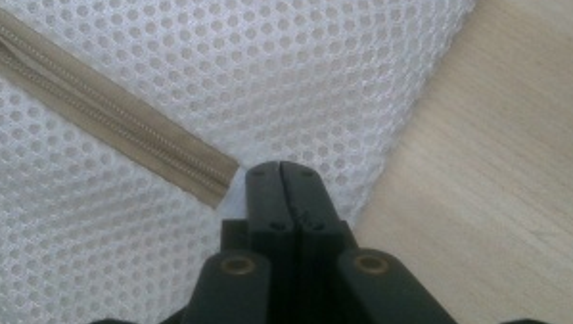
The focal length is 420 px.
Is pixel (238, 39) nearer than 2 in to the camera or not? No
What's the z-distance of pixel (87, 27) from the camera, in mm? Somewhere near 102 mm.
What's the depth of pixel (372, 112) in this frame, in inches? 3.9 in, roughly.
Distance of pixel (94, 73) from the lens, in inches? Depth: 3.9 in.
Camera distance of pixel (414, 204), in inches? That's 4.5 in.
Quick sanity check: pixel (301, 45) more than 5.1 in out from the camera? No
